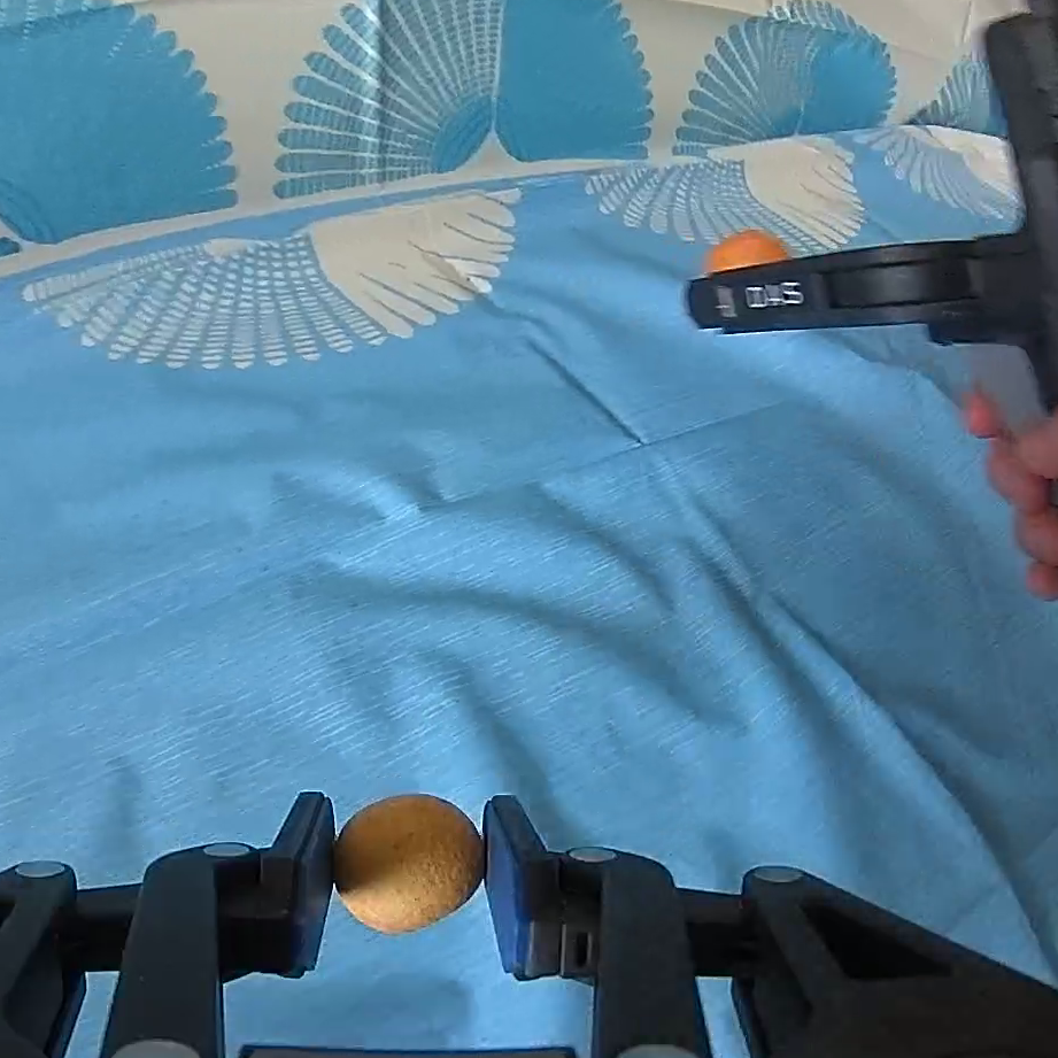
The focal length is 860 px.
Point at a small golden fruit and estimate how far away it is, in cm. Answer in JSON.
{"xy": [409, 854], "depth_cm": 13.2}
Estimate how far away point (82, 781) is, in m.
0.241
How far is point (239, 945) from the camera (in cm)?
9.8
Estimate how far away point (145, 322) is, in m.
0.386
